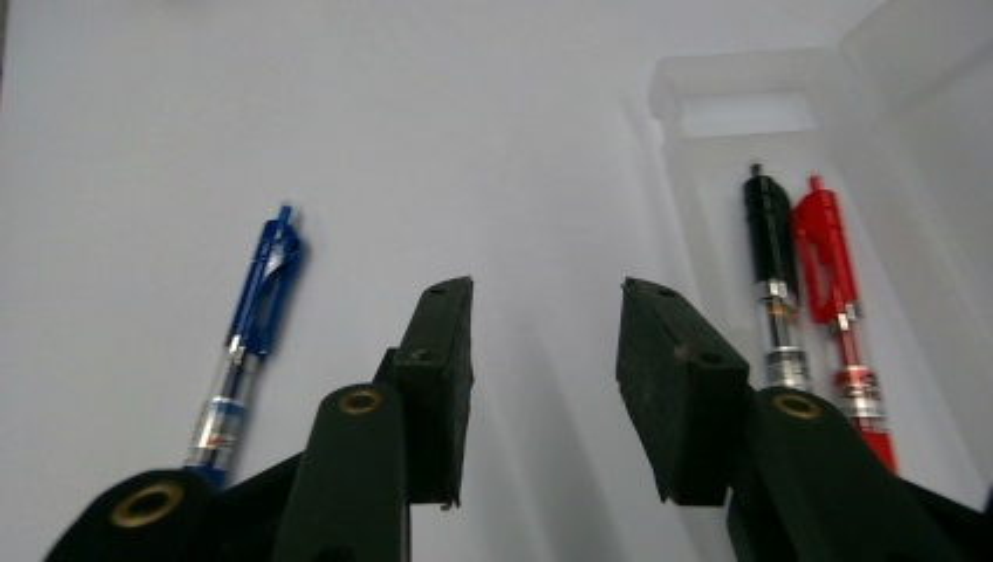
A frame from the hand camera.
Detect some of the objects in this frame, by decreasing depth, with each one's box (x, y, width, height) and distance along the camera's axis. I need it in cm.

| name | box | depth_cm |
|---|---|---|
| clear plastic box | [651, 0, 342, 506] | 18.4 |
| black pen | [742, 164, 71, 227] | 18.1 |
| blue pen | [185, 206, 117, 283] | 17.9 |
| red pen | [792, 176, 105, 297] | 17.8 |

